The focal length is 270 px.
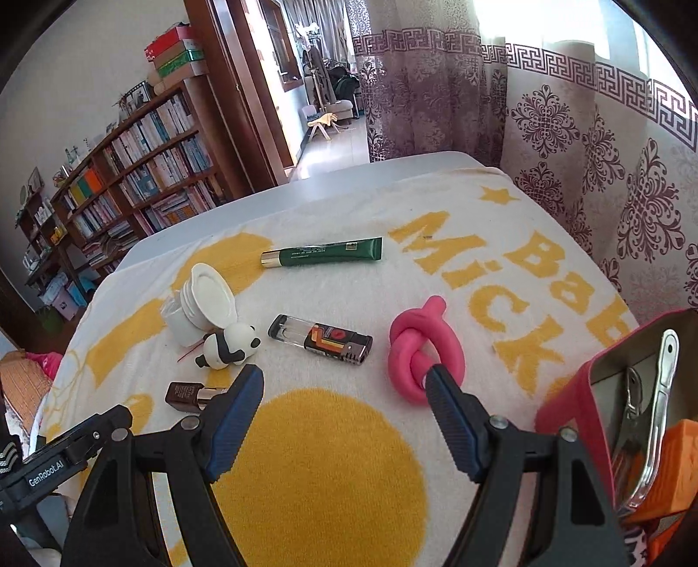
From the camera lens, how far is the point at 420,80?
1.127 ft

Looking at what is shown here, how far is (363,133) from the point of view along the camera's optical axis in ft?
9.43

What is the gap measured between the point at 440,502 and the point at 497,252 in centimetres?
21.3

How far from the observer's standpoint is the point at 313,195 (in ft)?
1.29

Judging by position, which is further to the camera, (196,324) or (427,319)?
(196,324)

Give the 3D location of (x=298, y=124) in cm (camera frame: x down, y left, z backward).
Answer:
(-207.4, 54.1, -269.8)

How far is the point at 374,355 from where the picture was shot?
0.599ft

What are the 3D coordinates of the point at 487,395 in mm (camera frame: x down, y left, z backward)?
(60, -89, -141)

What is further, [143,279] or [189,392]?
[143,279]

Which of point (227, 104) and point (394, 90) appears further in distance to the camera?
point (227, 104)

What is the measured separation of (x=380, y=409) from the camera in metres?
0.15

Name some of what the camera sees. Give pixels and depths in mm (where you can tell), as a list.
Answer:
- brown bottle [192, 395]: 167 mm
- white lidded jar [205, 303]: 202 mm
- red tin [567, 419]
- pink knotted toy [421, 349]: 163 mm
- lighter [321, 339]: 190 mm
- green tube [323, 253]: 257 mm

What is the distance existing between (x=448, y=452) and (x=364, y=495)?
0.174 ft

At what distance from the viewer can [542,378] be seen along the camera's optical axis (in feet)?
0.44

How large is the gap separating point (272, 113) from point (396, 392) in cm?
240.6

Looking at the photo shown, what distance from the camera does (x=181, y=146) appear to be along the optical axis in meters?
1.04

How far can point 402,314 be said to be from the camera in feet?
0.56

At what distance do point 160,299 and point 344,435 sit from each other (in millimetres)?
296
